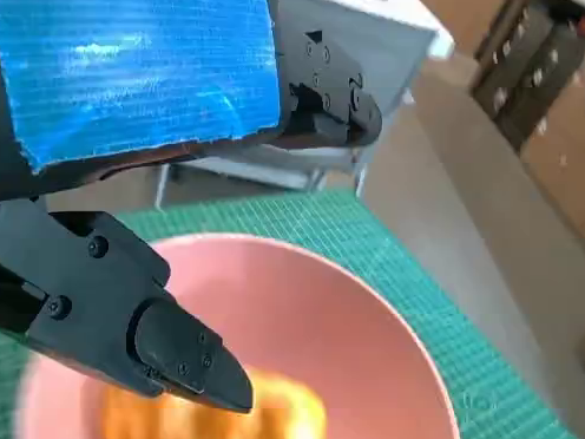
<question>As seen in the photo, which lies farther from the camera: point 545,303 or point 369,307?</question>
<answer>Farther: point 545,303</answer>
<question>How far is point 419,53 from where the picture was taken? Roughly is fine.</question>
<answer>966 millimeters.</answer>
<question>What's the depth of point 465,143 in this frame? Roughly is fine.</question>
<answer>About 2831 millimeters from the camera.</answer>
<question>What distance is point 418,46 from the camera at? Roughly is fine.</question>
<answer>The depth is 958 millimeters.</answer>
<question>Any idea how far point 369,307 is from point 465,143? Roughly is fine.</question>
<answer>2783 millimeters or so.</answer>
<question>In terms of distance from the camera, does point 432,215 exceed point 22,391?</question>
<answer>yep</answer>
